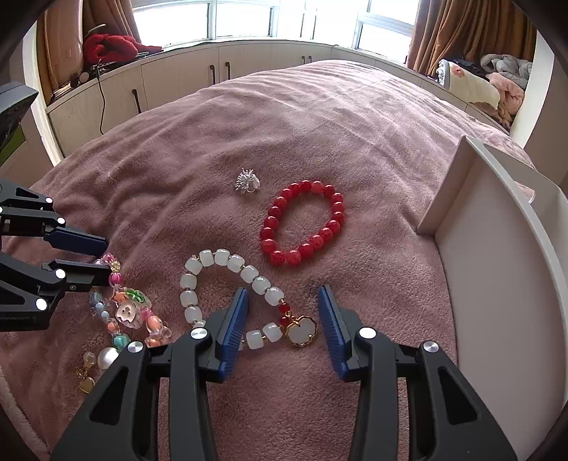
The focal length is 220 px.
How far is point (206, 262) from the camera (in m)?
0.129
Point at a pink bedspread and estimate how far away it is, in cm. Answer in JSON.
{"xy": [152, 184], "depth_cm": 16.0}
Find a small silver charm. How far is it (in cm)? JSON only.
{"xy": [247, 181], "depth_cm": 16.5}
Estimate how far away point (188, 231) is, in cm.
13.9
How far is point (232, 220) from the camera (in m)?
0.147
